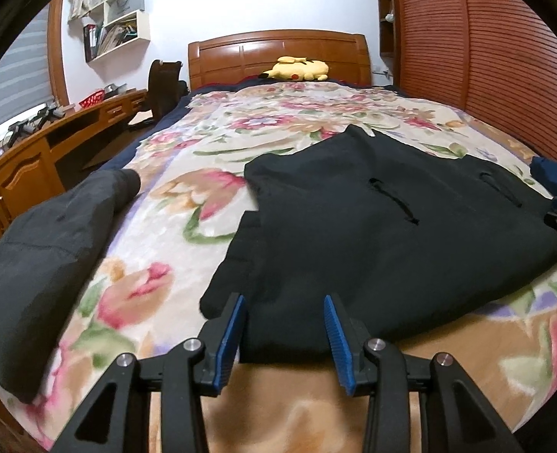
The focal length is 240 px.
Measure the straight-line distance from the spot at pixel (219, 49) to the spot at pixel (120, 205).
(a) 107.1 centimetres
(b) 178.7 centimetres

(b)

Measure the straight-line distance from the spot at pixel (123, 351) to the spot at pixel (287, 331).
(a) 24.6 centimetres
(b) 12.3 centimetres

(b)

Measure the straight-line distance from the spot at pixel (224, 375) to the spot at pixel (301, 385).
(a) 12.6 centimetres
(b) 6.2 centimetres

(b)

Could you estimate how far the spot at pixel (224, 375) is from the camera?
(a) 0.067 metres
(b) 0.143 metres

(a)

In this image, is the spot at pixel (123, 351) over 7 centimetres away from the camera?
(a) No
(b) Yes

(b)

